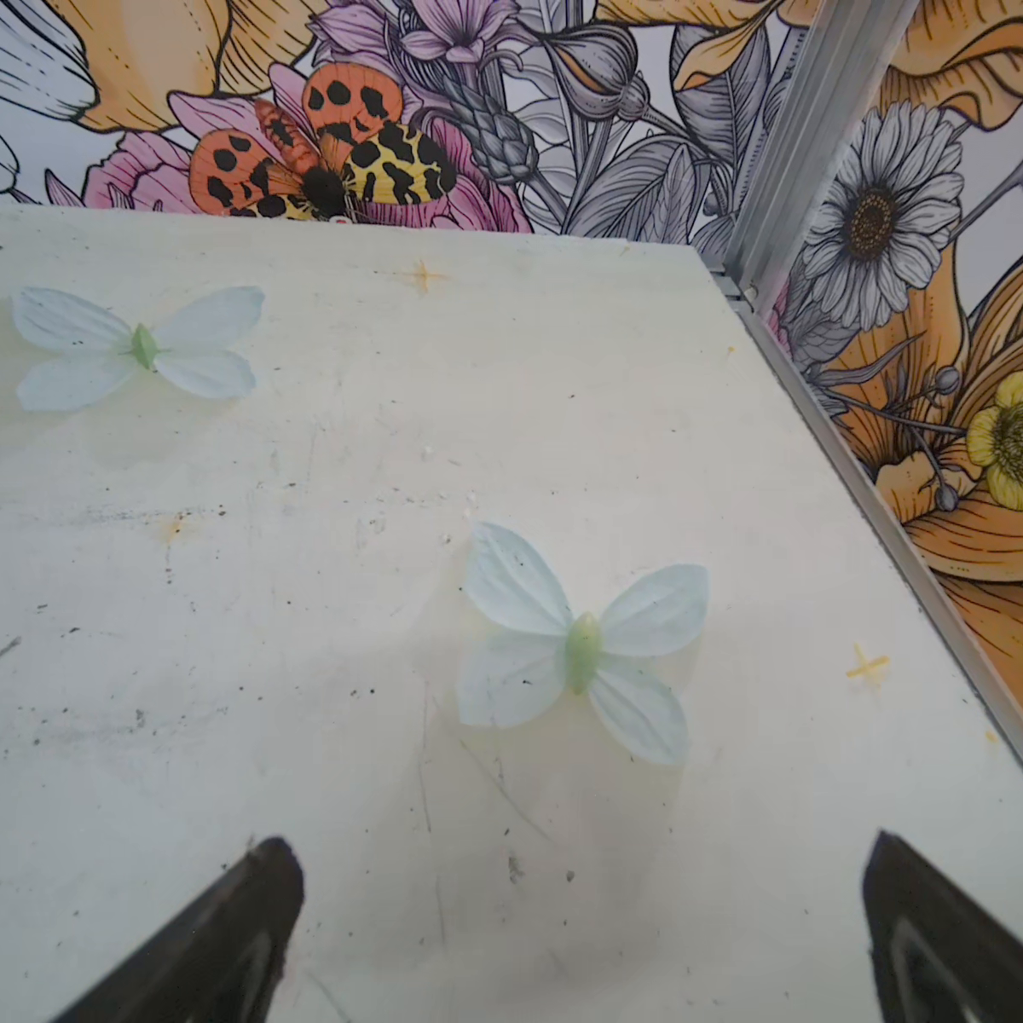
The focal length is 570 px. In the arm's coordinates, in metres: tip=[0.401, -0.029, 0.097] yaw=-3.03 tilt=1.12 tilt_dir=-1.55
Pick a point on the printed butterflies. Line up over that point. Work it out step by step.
Printed butterflies: pixel (579, 650)
Where the gripper would land: (518, 922)
Error right in the picture ≈ 0.018 m
Error up in the picture ≈ 0.082 m
Picture right, in the arm's axes = (cos(yaw), sin(yaw)) = (cos(-3.03), sin(-3.03)) = (-0.994, -0.111)
Picture up, in the arm's axes = (-sin(yaw), cos(yaw)) = (0.111, -0.994)
Move = error right × picture right + error up × picture up = 0.018 × (-0.994, -0.111) + 0.082 × (0.111, -0.994) = (-0.009, -0.084) m
Goal = tip + move = (0.401, -0.029) + (-0.009, -0.084) = (0.392, -0.113) m
Distance to move = √((-0.009)² + (-0.084)²) = 0.084 m
Already lined up (within 0.02 m)? 0.084 ≥ 0.02, so no
